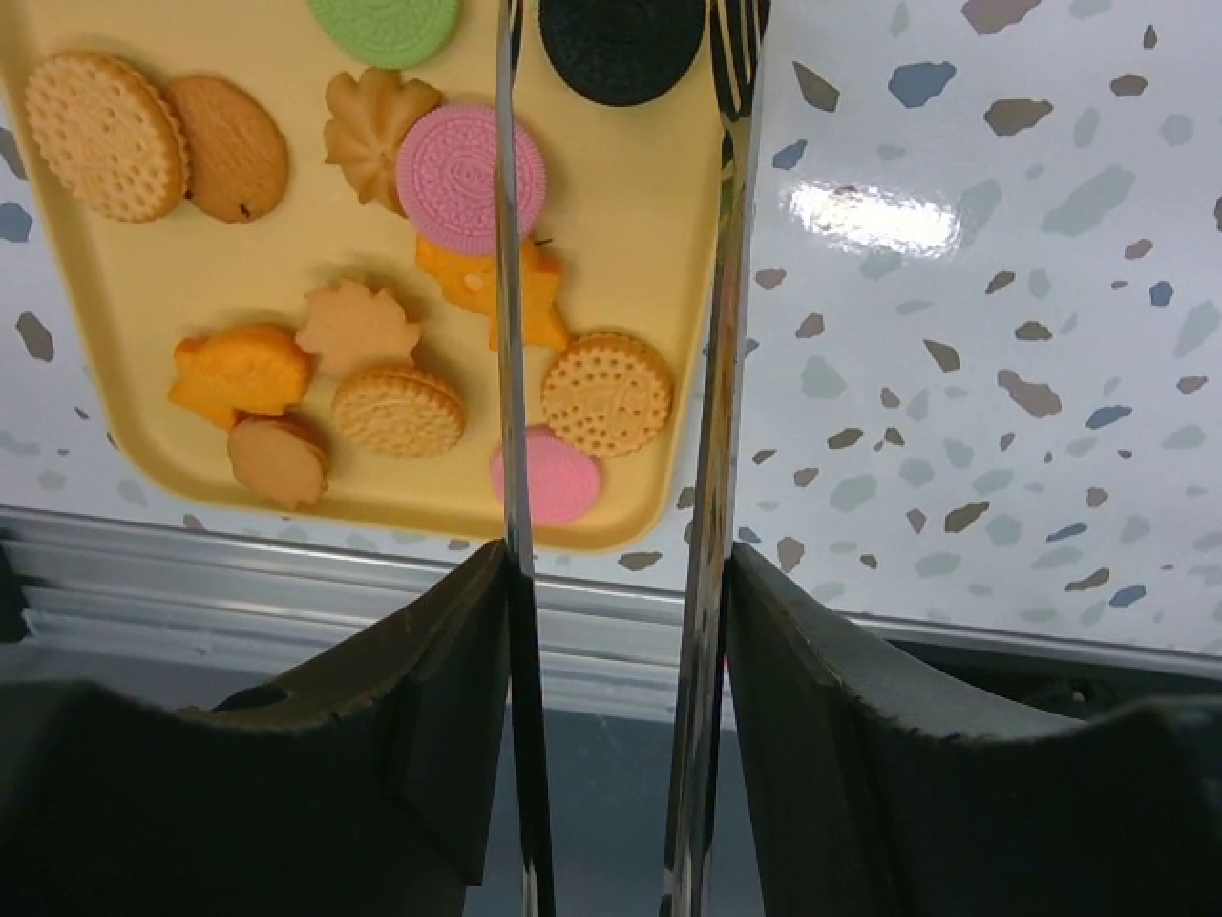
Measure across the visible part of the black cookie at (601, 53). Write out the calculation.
True size ≈ 4.2 cm
Endpoints: (547, 53), (695, 53)
Apparent size = 695 - 547 = 148 px
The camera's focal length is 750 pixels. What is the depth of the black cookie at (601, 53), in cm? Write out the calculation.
Depth = focal length × true size / apparent size = 750 × 4.2 / 148 = 21.3 cm
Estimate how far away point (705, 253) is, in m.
0.249
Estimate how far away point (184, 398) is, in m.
0.281
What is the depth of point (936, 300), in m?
0.261
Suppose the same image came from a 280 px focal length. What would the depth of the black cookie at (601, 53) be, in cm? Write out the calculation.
Depth = focal length × true size / apparent size = 280 × 4.2 / 148 = 7.9 cm
